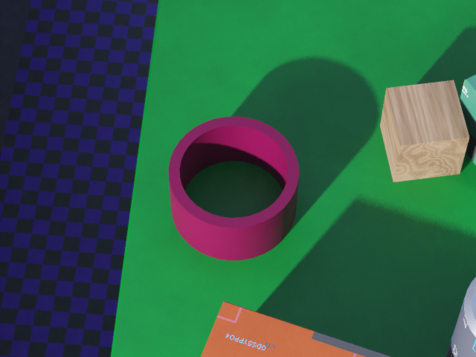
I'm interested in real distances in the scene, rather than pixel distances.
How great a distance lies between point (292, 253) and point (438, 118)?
143 mm

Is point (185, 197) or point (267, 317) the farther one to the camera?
point (185, 197)

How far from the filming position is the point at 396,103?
100.8 cm

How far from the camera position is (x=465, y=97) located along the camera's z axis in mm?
1004

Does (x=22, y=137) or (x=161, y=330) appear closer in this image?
(x=161, y=330)

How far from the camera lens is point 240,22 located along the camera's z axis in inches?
43.66

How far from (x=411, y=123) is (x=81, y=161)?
1169 mm

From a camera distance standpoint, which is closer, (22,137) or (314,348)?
(314,348)

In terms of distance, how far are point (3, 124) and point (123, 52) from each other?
23.1 cm

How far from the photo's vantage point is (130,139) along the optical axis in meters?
2.13

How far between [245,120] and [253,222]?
0.08 m

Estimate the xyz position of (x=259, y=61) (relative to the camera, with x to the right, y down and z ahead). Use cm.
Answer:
(1.7, -9.1, 108.9)

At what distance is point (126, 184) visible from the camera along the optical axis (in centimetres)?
209.1

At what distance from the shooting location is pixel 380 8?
1117 mm

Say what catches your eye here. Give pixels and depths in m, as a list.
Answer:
- cube [424,131]: 0.996 m

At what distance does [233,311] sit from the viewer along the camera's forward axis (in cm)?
89.7

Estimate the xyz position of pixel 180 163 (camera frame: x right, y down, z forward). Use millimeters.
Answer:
(-41, -10, 984)

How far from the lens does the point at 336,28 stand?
1106 mm
